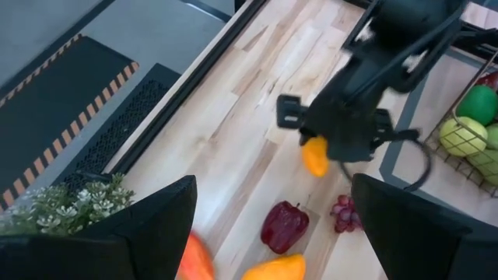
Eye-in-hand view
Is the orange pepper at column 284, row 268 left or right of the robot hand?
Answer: Right
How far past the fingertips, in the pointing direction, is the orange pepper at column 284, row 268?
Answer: ~0.207m
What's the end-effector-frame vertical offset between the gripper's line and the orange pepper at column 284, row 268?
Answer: 0.266m down
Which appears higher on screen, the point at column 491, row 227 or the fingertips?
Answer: The fingertips
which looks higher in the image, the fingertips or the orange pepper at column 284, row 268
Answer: The fingertips
